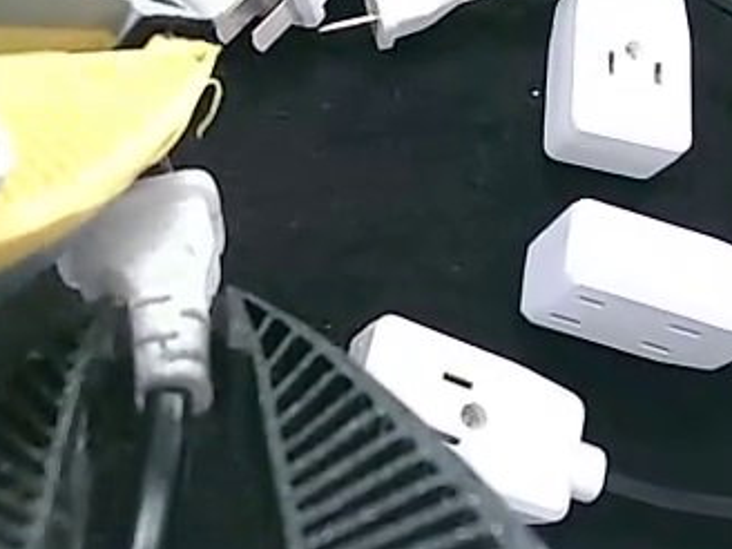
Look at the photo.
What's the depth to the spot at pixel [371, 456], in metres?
0.098 metres
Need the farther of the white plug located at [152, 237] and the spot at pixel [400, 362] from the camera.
the spot at pixel [400, 362]
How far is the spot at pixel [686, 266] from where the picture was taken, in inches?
8.8 inches
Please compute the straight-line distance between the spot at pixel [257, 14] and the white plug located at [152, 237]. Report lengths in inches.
4.9 inches
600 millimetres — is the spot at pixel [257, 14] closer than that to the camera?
yes
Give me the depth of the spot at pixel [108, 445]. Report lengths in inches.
4.3 inches
